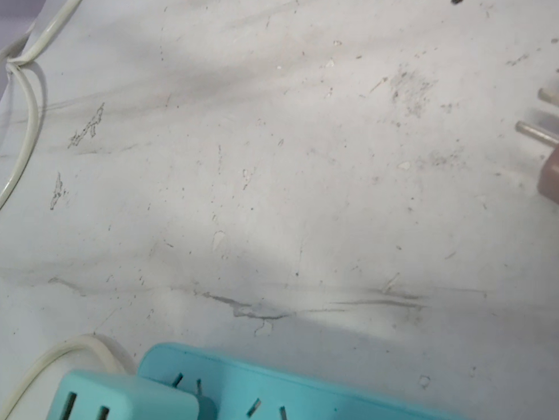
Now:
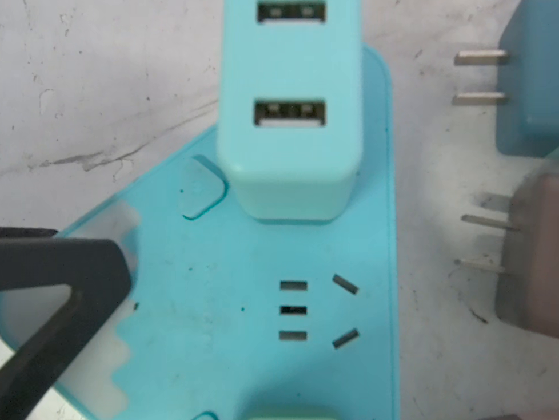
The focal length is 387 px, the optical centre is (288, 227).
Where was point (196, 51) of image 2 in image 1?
[348, 247]
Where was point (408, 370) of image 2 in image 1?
out of view
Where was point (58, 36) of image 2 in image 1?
[238, 187]
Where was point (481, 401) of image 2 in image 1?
out of view
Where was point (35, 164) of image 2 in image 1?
[199, 291]
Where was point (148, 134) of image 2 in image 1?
[290, 307]
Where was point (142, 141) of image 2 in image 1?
[284, 311]
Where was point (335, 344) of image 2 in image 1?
out of view
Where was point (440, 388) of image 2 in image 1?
out of view
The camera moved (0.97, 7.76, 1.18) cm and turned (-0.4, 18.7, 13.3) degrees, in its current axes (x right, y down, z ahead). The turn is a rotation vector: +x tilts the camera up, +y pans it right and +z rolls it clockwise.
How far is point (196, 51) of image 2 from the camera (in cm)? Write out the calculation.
Match in image 1: (348, 247)
Lens distortion: small, but non-square pixels can throw off triangulation
Depth: about 16.5 cm
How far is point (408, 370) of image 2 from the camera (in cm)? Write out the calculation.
Match in image 1: out of view, so can't triangulate
Depth: about 13.2 cm
